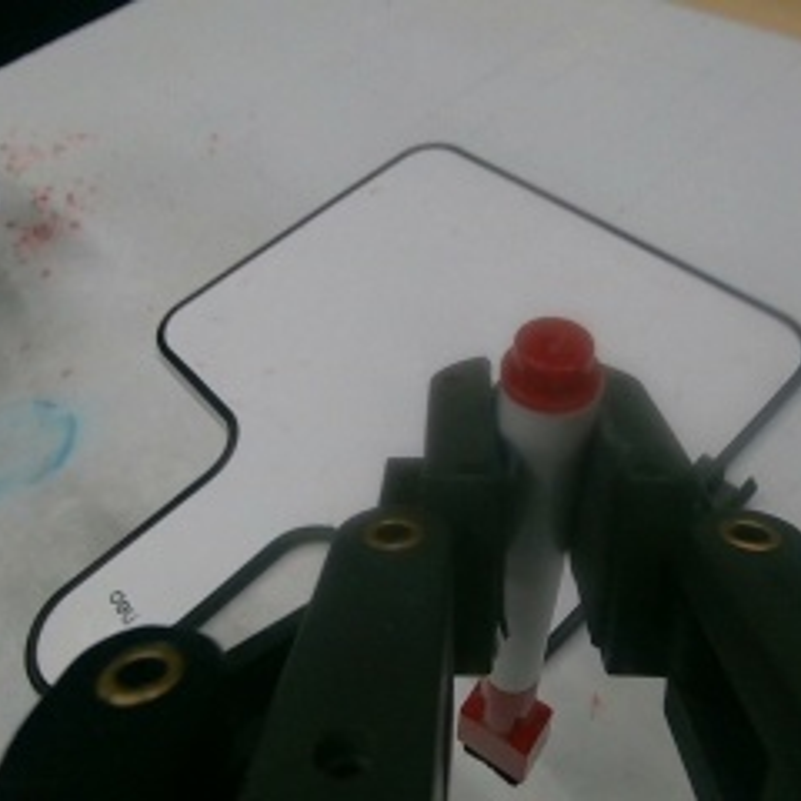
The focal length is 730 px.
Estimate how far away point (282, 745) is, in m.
0.049
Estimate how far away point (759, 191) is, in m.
0.300
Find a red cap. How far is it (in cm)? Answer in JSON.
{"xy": [552, 375], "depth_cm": 8.2}
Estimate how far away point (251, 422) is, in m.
0.257
